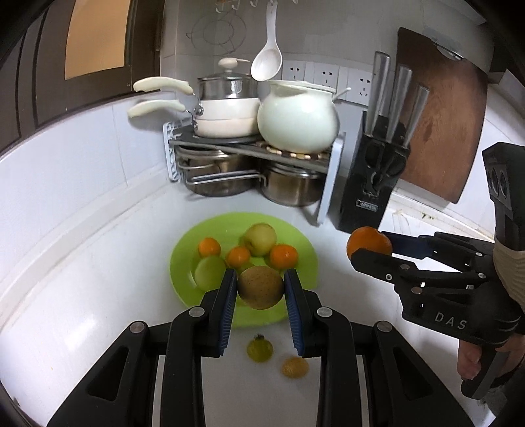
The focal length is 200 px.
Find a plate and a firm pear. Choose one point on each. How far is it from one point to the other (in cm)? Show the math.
Plate: pixel (184, 249), depth ≈ 30.0 cm
Firm pear: pixel (260, 287), depth ≈ 10.8 cm
Difference across the image ≈ 12.0 cm
Depth difference = 30.0 - 10.8 = 19.2 cm
Total distance = √(difference across the image² + depth difference²) = √(12.0² + 19.2²) = 22.6 cm
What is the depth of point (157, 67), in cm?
37.6
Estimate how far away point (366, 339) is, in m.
0.063
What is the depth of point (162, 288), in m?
0.258
